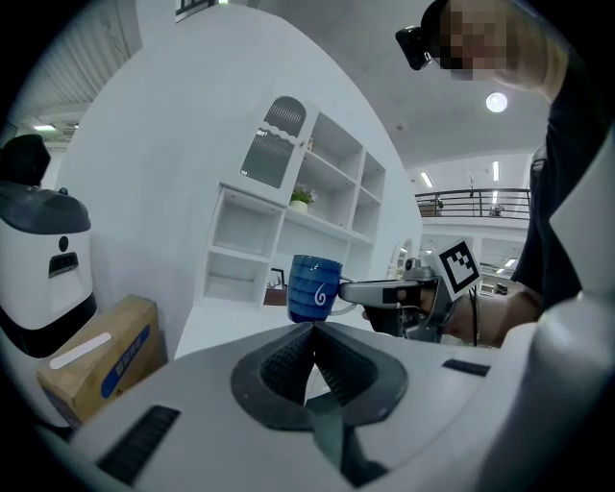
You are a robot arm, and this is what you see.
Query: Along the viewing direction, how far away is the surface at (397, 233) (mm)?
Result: 1593 millimetres.
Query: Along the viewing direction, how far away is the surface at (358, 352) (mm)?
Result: 63 millimetres.
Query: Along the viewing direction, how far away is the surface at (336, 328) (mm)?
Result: 96 millimetres.
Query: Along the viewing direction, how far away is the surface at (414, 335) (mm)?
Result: 153 millimetres.
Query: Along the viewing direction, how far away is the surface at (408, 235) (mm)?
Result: 1789 millimetres.
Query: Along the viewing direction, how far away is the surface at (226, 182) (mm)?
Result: 487 millimetres.
